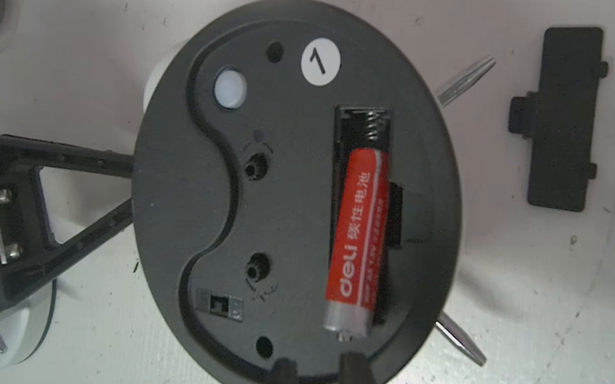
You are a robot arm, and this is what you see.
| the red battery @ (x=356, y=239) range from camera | 11.9 centimeters. |
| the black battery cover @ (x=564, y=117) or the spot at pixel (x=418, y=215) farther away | The black battery cover @ (x=564, y=117). |
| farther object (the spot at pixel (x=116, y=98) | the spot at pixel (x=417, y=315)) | The spot at pixel (x=116, y=98). |
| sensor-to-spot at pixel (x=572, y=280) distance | 15.0 centimeters. |
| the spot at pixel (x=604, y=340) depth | 14.8 centimeters. |
